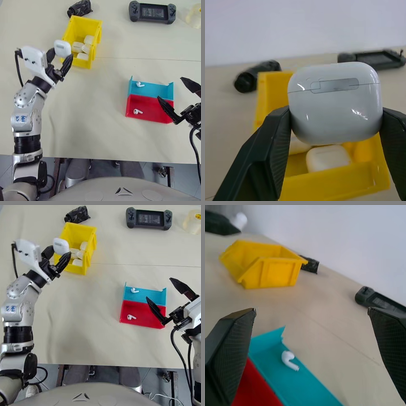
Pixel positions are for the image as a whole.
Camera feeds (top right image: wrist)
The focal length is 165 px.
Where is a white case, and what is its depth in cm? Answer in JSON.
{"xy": [334, 103], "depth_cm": 9.0}
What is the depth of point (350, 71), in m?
0.092
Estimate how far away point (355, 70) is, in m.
0.092
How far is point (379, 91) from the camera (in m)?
0.092
